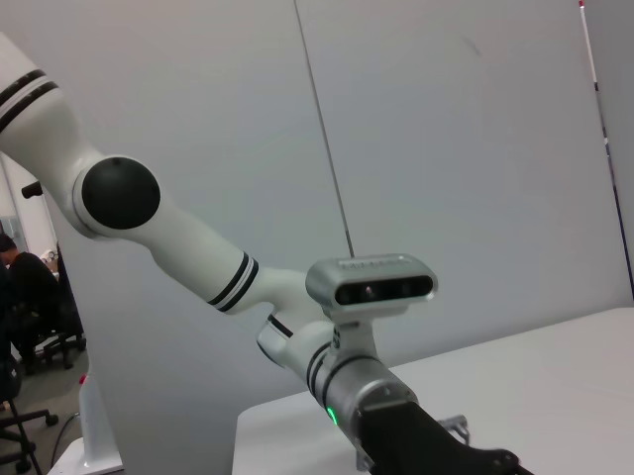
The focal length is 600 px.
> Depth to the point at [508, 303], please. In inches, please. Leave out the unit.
35.1
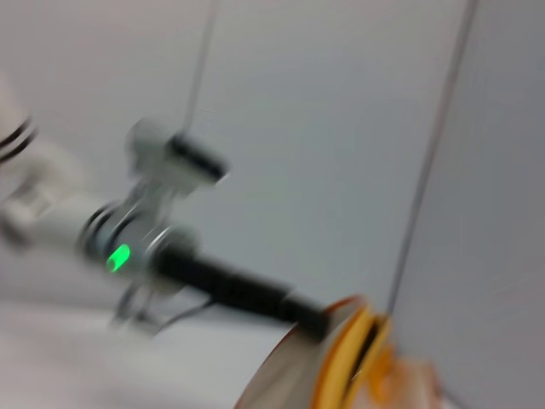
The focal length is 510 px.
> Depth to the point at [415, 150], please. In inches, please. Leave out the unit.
26.5
